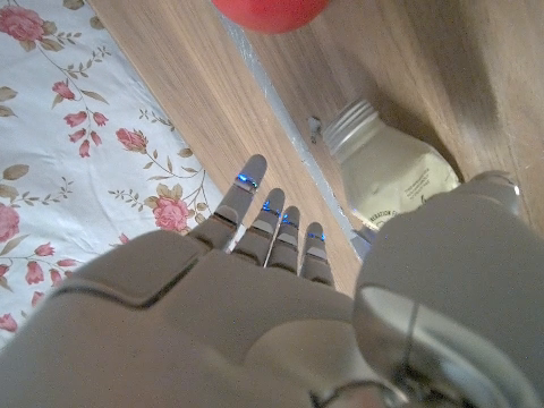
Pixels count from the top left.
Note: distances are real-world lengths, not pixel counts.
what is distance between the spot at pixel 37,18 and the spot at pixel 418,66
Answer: Around 18.9 inches.
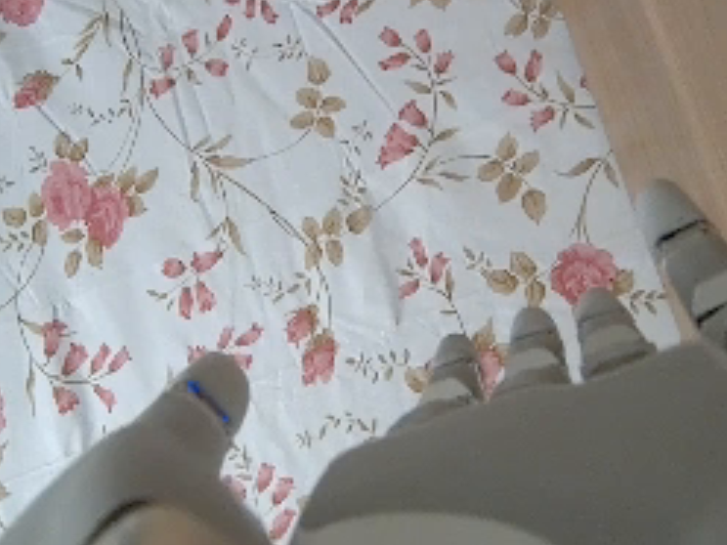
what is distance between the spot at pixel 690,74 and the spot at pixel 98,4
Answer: Around 20.5 inches.
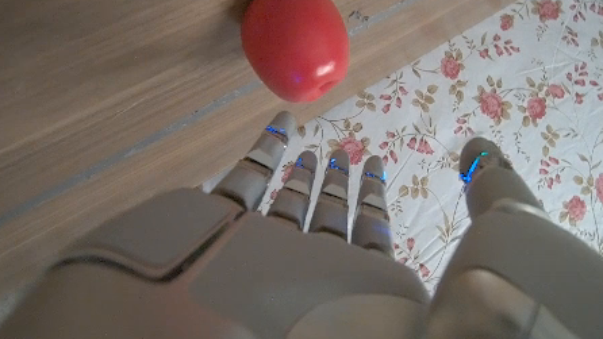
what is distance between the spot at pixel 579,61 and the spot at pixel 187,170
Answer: Around 34.1 inches.
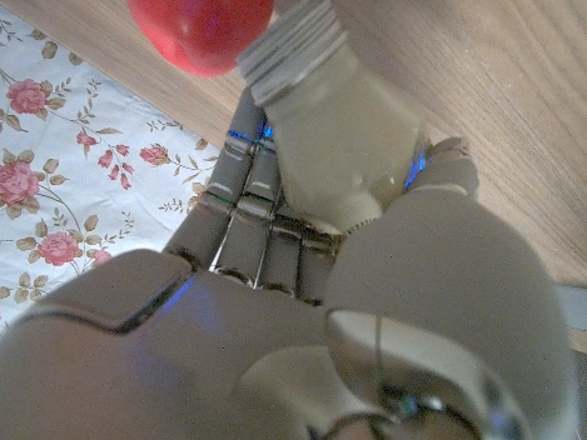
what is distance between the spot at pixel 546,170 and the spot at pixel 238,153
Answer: Around 8.9 inches.
